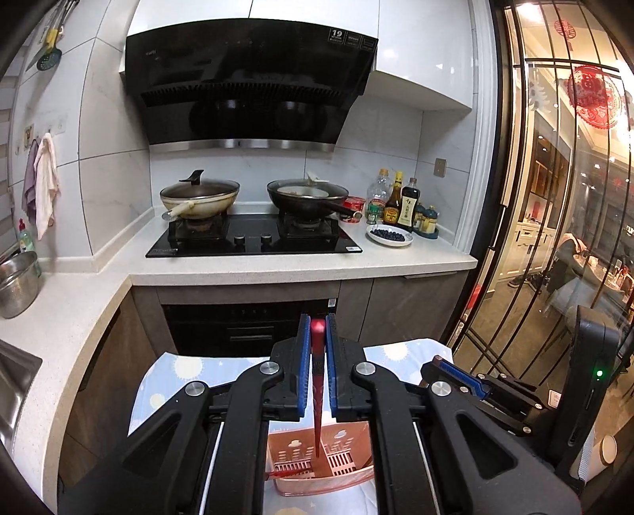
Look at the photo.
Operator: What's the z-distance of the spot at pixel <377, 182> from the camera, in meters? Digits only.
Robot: 1.214
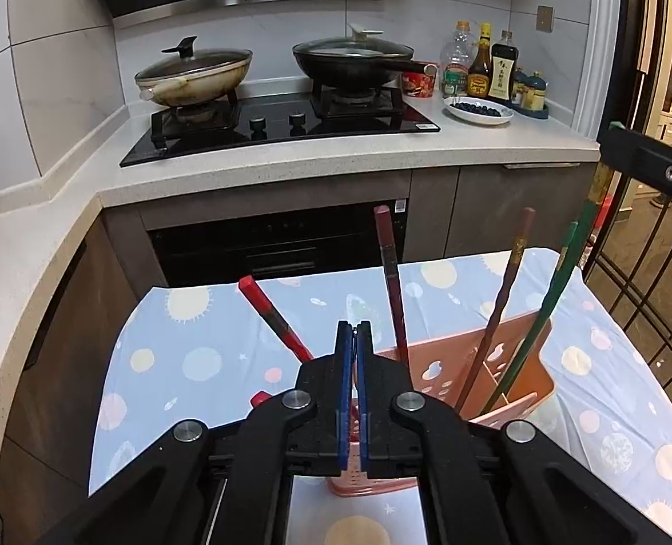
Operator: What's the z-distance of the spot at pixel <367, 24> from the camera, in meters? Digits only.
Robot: 0.955
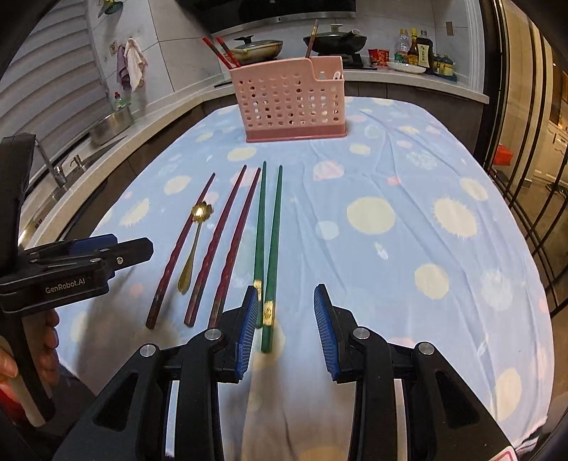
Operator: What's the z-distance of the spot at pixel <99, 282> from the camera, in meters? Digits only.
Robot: 0.087
